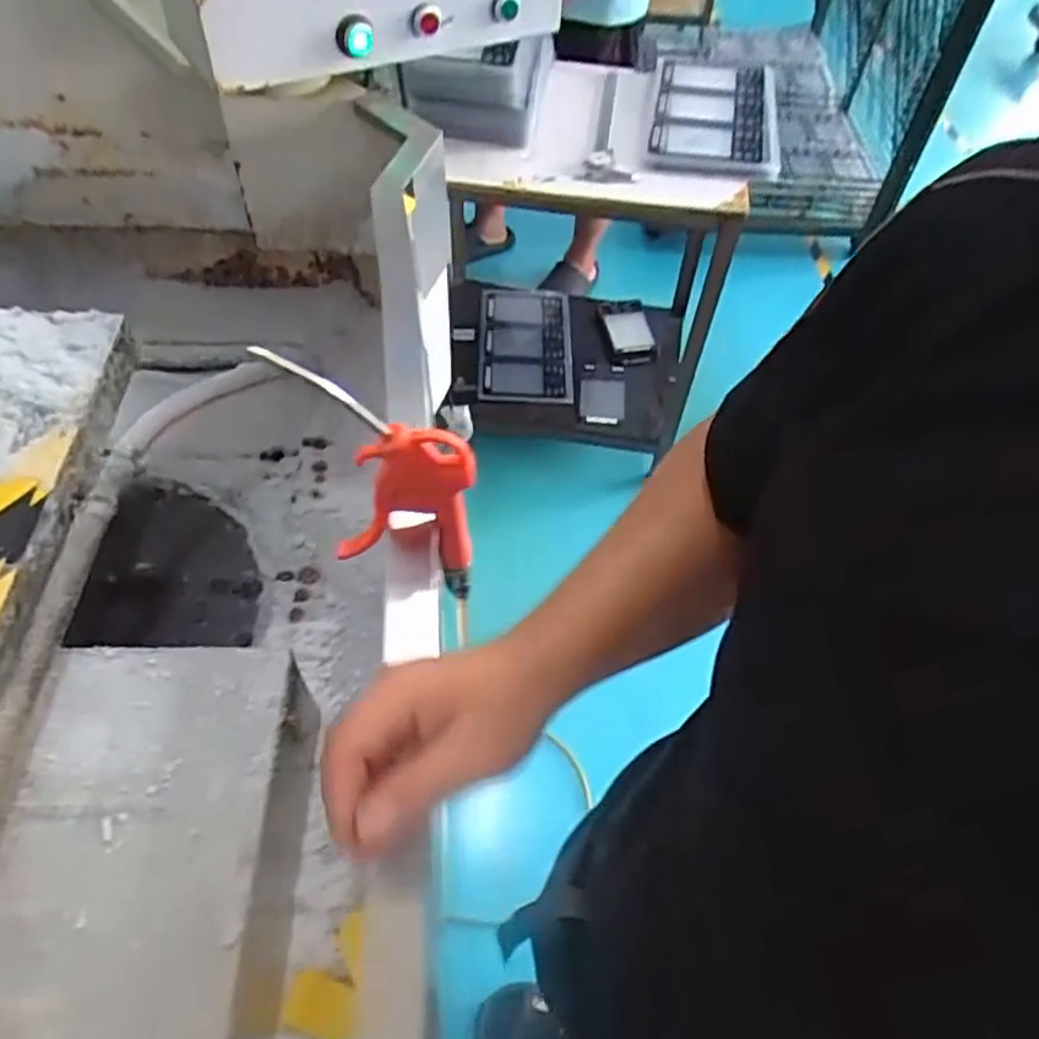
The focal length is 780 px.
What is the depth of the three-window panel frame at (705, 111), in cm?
140.8
